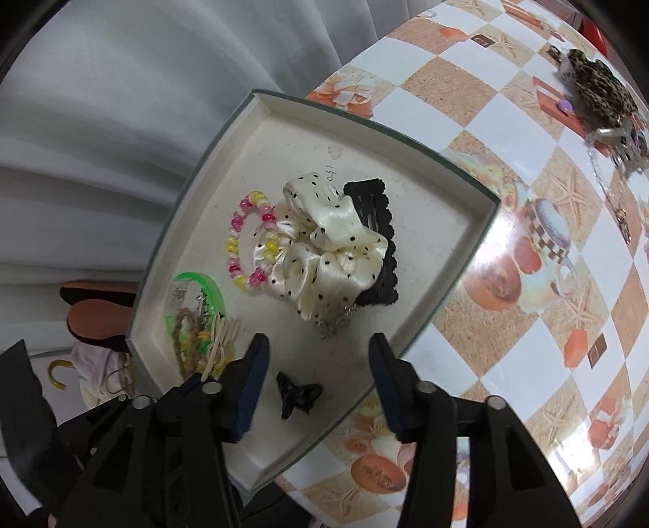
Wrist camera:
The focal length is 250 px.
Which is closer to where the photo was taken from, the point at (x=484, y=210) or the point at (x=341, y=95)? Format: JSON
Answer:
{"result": "point at (x=484, y=210)"}
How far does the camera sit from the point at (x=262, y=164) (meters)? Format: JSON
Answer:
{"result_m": 0.196}
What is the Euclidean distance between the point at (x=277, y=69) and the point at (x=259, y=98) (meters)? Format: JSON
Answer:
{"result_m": 0.305}
